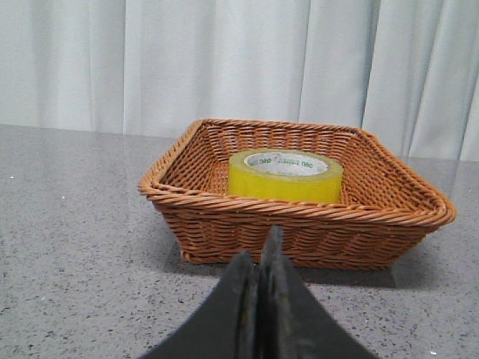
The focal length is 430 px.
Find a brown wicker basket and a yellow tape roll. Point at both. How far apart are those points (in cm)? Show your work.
Brown wicker basket: pixel (382, 222), depth: about 30.1 cm
Yellow tape roll: pixel (309, 183), depth: about 36.7 cm
Gap across the image: about 5.3 cm
Depth gap = 36.7 - 30.1 = 6.6 cm
Straight-line distance = sqrt(gap across the image^2 + depth gap^2) = sqrt(5.3^2 + 6.6^2) = 8.5 cm
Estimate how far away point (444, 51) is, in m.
0.738
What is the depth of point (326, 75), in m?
0.749
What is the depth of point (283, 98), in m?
0.761
